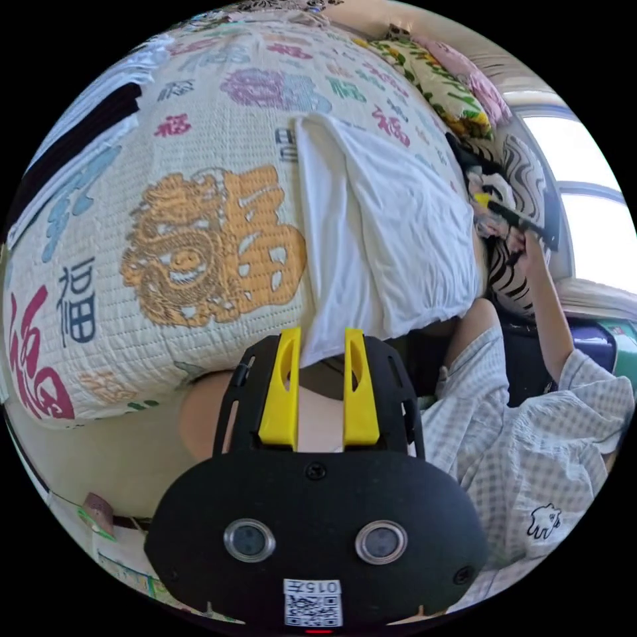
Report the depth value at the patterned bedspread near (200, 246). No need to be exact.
about 133 mm
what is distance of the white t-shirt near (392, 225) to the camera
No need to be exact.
about 234 mm
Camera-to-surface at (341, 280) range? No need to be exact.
about 204 mm
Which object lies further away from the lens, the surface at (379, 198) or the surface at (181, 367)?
the surface at (379, 198)
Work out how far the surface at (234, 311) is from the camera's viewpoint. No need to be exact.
about 156 mm
